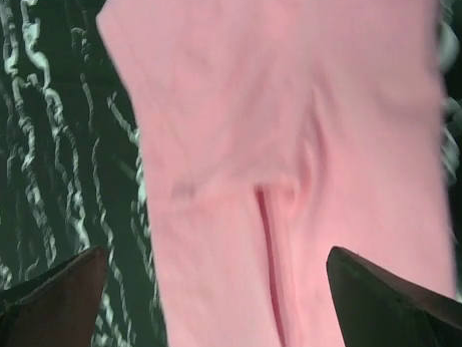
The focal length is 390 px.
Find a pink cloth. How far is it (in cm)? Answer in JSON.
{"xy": [281, 80], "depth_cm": 25.5}
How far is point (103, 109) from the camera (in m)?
0.340
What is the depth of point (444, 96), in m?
0.213
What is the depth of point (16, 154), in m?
0.415
